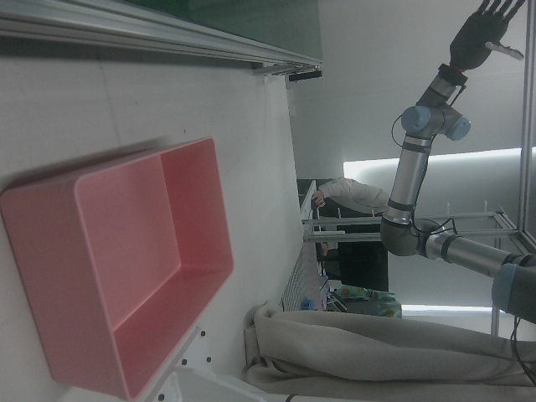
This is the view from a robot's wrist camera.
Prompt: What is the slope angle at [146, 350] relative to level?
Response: About 87°

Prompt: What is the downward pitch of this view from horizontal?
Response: About 16°

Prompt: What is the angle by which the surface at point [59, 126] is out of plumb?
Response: About 90°

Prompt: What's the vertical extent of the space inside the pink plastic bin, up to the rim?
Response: About 9.7 cm

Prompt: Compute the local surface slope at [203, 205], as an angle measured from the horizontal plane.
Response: About 88°

